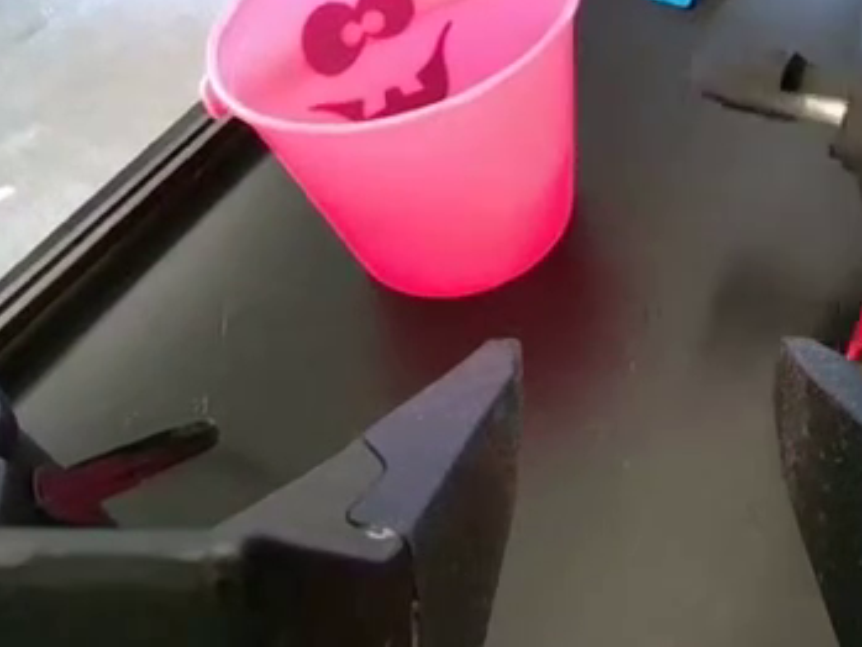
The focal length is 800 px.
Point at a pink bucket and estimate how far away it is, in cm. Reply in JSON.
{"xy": [391, 50], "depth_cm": 38.9}
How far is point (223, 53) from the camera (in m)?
0.31
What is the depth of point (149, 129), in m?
1.93
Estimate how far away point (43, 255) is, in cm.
39.2
